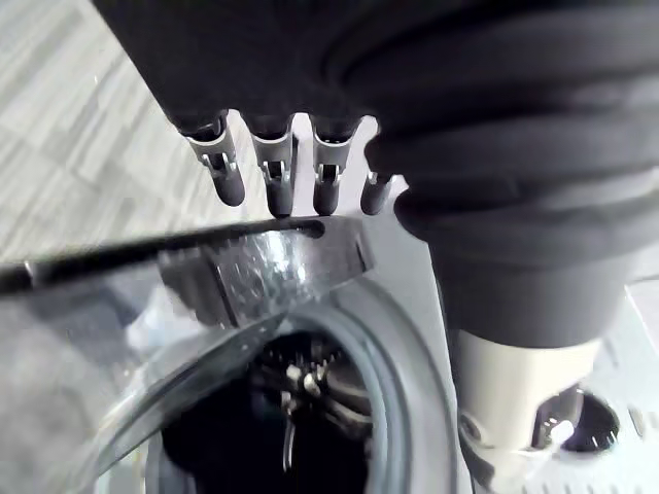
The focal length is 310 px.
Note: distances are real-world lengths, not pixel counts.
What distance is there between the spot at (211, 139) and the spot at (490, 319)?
11.7 cm
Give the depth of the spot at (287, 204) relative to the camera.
18.1 cm
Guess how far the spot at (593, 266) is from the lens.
6.0 cm
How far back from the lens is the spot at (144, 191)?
81.4 cm
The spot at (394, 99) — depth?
5.6 cm
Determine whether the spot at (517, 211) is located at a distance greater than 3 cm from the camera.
Yes
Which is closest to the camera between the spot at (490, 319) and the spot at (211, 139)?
The spot at (490, 319)
